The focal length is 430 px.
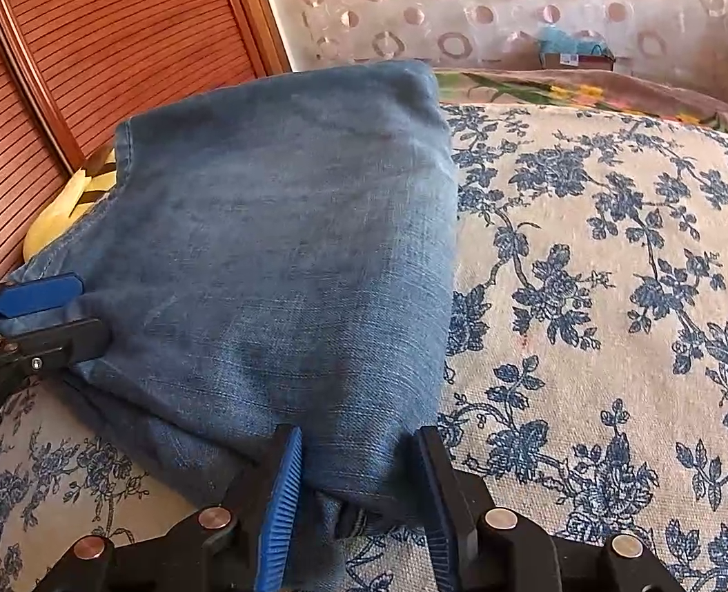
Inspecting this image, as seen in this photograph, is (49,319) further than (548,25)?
No

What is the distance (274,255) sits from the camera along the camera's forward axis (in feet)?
0.583

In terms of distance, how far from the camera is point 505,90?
109.7 centimetres

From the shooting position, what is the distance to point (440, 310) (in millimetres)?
144

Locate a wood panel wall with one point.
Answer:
(15,34)

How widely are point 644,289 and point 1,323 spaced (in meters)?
0.331

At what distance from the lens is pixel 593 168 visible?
0.712 feet

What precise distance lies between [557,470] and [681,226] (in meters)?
0.146

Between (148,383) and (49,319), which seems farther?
(49,319)

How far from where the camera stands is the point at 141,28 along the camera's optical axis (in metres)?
0.784

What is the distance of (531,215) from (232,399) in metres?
0.159

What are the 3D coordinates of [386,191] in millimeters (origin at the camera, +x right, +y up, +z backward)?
(10, 46, -186)

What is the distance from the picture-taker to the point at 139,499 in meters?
0.131

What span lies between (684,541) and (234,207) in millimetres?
237

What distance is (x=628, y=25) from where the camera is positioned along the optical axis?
132.4cm

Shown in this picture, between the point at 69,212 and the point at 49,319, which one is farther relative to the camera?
the point at 69,212

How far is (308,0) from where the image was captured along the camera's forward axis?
1.793 meters

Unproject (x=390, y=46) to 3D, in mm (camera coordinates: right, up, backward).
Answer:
(135, 1229, -1867)
